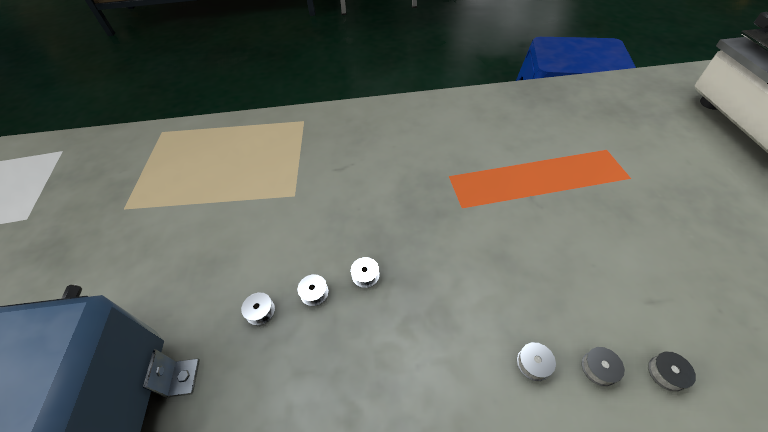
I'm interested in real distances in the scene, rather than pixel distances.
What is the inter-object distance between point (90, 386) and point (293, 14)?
2.852 meters

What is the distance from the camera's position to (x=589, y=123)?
1.561 feet

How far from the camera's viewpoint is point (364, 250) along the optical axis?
371 millimetres

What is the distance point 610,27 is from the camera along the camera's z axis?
2241 mm

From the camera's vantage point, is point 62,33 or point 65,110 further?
point 62,33

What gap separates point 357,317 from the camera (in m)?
0.327

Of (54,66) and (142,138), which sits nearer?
(142,138)

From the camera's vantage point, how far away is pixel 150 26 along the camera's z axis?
256.8 centimetres

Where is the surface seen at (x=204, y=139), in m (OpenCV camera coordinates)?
(-0.245, -0.104, 0.493)

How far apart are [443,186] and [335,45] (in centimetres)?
215.2

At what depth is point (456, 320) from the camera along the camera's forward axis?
0.321 m

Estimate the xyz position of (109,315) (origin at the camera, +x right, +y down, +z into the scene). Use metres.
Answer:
(-0.185, 0.067, 0.243)

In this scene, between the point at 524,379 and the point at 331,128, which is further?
the point at 331,128

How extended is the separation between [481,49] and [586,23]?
74.8 cm

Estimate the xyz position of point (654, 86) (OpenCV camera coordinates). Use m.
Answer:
(0.388, -0.186, 0.519)

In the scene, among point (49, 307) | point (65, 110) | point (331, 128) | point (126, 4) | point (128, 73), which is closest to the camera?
point (49, 307)

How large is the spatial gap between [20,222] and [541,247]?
0.581 meters

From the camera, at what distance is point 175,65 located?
2.212m

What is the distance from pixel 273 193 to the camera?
1.394ft

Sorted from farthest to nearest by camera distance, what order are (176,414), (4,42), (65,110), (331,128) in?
(4,42)
(65,110)
(331,128)
(176,414)

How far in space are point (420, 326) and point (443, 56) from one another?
2106 millimetres

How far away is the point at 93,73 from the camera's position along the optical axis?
220.0 centimetres

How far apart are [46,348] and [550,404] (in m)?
0.343
